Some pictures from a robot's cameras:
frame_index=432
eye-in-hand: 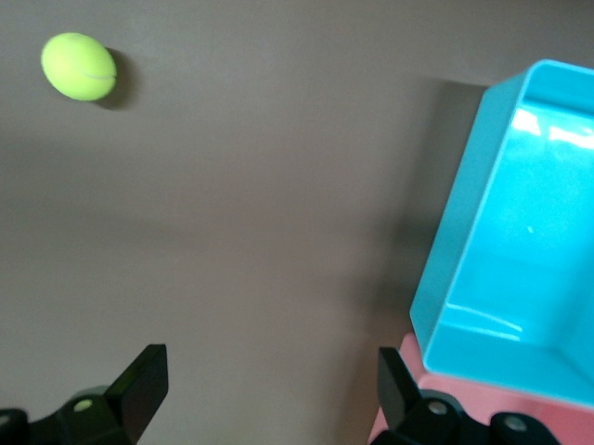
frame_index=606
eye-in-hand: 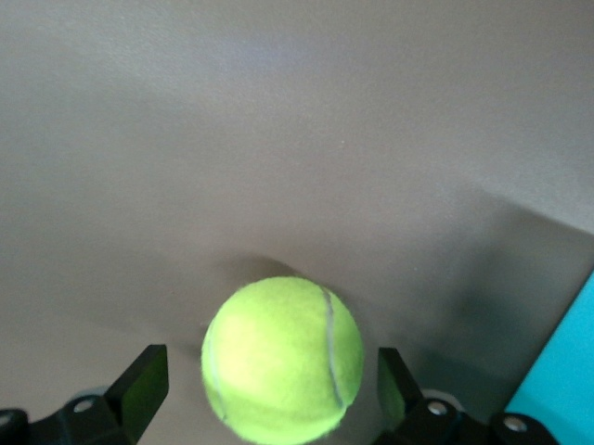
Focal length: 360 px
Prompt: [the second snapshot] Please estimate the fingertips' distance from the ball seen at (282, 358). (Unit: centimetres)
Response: I estimate 4.0 cm.

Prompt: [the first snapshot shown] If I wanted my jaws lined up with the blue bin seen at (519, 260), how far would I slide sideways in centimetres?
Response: Should be 29.6 cm to the right.

